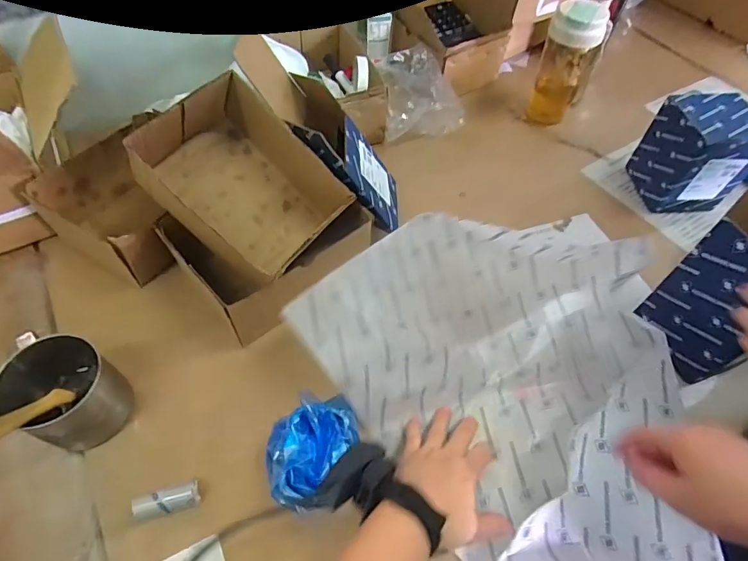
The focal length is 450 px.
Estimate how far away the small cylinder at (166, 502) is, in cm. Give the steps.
Edge pixels: (131, 511), (200, 491)
Physical span ≈ 6.7 cm
Apparent span = √((200 − 131)² + (511 − 491)²) = 72 px
Depth = focal length × physical span ÷ apparent span = 450 × 6.7 ÷ 72 = 41.9 cm
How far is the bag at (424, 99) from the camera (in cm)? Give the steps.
Edge pixels: (418, 43), (431, 136)
Physical span ≈ 15.7 cm
Apparent span = √((431 − 418)² + (136 − 43)²) = 94 px
Depth = focal length × physical span ÷ apparent span = 450 × 15.7 ÷ 94 = 75.2 cm
